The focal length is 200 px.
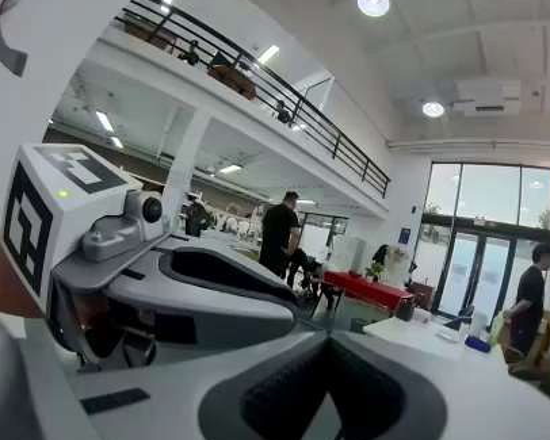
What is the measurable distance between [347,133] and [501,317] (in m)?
5.060

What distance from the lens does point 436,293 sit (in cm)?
408.1

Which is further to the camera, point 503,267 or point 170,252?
point 503,267

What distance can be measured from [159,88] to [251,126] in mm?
1429

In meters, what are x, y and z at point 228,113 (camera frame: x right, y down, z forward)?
(-0.742, -1.579, 2.950)

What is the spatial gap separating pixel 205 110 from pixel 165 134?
2159mm

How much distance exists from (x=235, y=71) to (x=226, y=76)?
174 millimetres

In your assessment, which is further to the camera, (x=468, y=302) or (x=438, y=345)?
(x=468, y=302)

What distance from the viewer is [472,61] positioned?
7.738 ft

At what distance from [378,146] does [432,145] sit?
161.1cm

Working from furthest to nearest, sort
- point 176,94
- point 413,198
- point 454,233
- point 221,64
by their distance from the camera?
point 413,198 → point 454,233 → point 221,64 → point 176,94

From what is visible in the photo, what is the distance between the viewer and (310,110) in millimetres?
4390

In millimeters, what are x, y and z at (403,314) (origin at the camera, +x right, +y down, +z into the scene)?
(810, 629, 1077)

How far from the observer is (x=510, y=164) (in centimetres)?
293.6

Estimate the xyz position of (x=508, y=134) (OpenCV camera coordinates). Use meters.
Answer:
(5.354, -2.231, 2.689)

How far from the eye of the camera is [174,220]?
9.168ft

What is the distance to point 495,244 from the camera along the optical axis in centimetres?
315.9

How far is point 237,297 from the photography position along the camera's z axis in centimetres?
10.6

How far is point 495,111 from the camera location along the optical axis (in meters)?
2.570

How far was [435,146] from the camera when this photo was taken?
446.5cm

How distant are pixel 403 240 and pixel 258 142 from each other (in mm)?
4605

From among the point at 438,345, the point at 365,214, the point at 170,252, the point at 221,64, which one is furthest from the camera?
the point at 365,214
